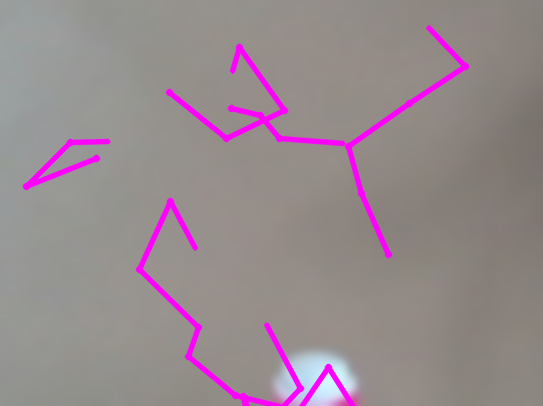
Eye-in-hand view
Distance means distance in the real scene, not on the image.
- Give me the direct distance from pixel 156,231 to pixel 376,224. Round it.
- Around 8 centimeters.
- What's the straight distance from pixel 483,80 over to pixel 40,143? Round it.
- Approximately 17 centimeters.
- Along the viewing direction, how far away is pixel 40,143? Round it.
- 31 centimeters or so.
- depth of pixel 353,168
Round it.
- About 31 centimeters from the camera.
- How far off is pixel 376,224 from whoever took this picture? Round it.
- I'd say 32 centimeters.
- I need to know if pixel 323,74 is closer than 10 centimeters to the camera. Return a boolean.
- False
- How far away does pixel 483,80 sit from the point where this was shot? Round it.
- Pixel 483,80 sits about 30 centimeters away.
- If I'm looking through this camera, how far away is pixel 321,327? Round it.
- About 33 centimeters.
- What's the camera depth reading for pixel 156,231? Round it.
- Estimated at 32 centimeters.
